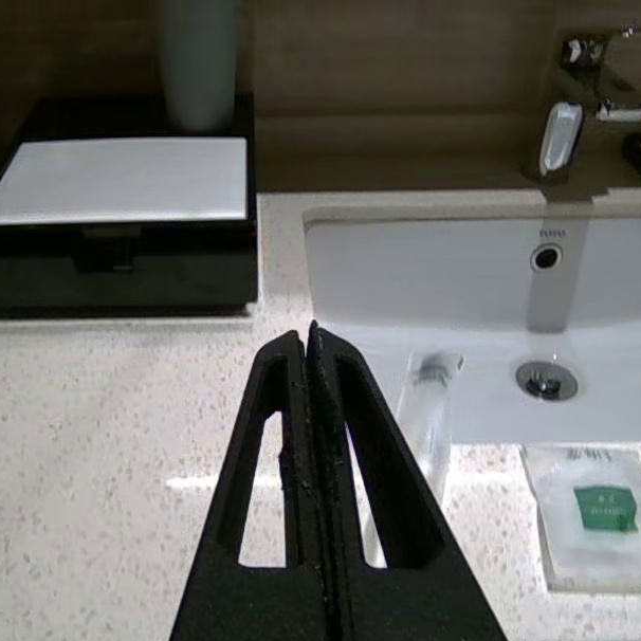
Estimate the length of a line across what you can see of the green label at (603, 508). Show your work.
Physical span ≈ 2.9 cm
Edge pixels: (579, 508), (637, 508)
Apparent span = 637 − 579 = 58 px
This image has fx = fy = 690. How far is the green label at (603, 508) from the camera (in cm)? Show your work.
Distance = focal length × physical span / apparent span = 690 × 2.9 / 58 = 34.5 cm
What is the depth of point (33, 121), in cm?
63.3
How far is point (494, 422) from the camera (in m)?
0.644
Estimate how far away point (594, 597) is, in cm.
34.1
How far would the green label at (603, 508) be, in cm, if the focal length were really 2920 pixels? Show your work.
Distance = focal length × physical span / apparent span = 2920 × 2.9 / 58 = 146.0 cm
